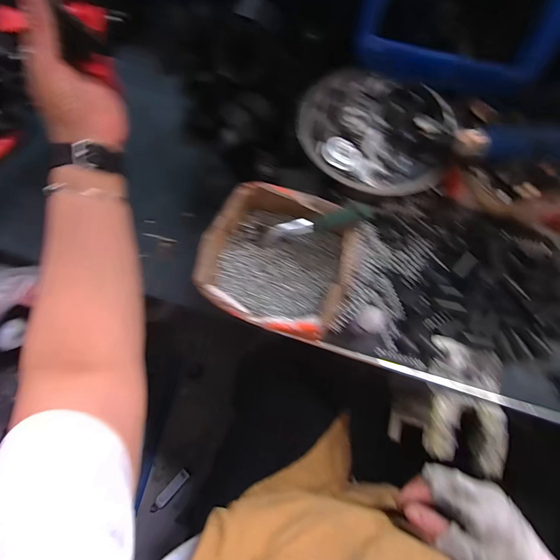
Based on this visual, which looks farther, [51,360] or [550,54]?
[550,54]

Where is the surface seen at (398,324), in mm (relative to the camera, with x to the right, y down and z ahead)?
(143, 53, 405)

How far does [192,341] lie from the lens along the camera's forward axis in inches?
39.40

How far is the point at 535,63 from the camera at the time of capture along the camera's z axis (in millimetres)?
357

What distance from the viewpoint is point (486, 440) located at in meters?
0.34

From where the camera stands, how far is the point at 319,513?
0.29 m

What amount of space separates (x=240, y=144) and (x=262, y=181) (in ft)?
0.25

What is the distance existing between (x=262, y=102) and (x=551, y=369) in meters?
0.47

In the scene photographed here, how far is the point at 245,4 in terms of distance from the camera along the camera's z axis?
0.43m

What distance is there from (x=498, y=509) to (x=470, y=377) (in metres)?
0.13

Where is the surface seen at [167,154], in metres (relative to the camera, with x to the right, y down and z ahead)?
(-0.167, -0.186, 0.498)

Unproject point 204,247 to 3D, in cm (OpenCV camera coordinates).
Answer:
(-8.1, -3.5, 36.0)

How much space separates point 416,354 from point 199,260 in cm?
26.8

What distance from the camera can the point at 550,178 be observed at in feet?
1.29

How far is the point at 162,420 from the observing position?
0.93 metres

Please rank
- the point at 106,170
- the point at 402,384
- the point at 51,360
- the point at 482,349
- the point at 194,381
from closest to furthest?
the point at 51,360 → the point at 106,170 → the point at 482,349 → the point at 402,384 → the point at 194,381

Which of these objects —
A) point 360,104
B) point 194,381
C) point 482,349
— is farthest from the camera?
point 194,381

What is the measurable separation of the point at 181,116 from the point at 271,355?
0.39 m

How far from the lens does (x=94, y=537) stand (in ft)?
0.70

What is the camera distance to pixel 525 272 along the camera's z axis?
41.3 centimetres

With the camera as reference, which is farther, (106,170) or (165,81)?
(165,81)

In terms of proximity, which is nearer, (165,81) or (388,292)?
(388,292)

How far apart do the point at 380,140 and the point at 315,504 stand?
0.41 metres
